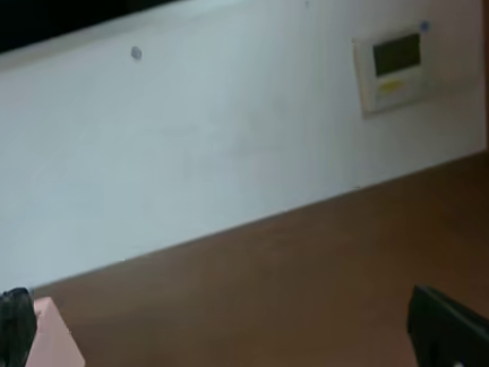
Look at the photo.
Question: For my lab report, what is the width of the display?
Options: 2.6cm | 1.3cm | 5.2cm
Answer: 5.2cm

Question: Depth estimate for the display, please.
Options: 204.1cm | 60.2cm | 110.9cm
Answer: 60.2cm

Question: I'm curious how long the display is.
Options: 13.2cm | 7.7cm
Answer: 7.7cm

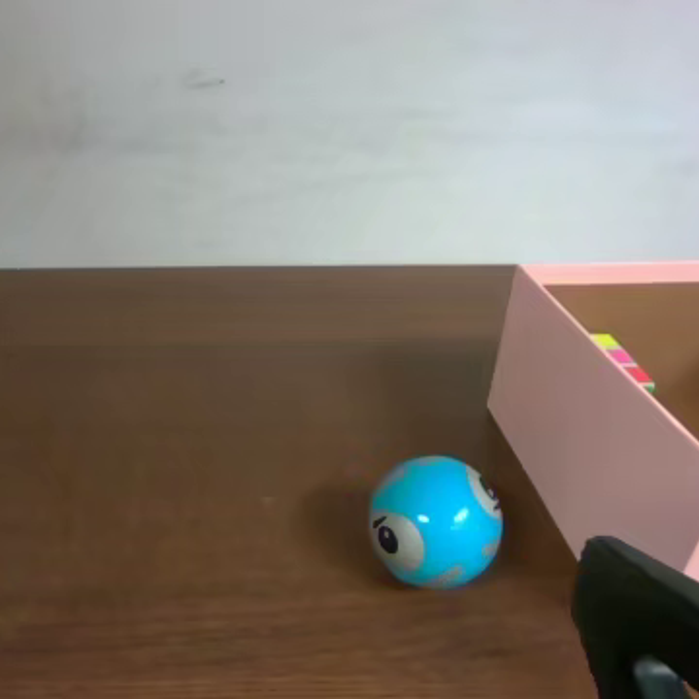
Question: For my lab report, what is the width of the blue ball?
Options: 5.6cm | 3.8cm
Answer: 5.6cm

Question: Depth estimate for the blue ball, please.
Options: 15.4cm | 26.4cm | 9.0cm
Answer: 26.4cm

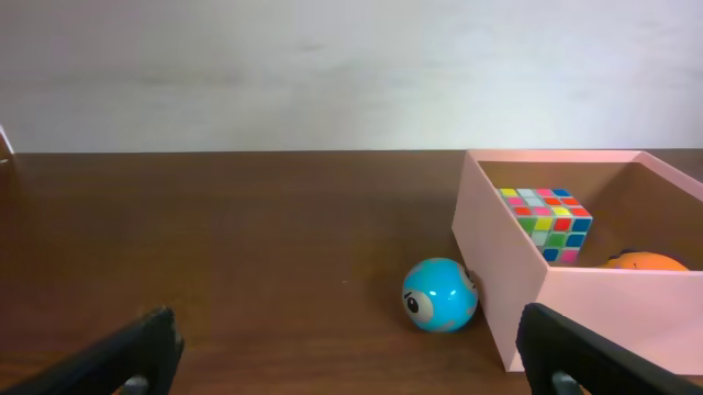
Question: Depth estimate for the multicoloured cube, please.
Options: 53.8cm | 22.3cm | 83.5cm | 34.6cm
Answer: 34.6cm

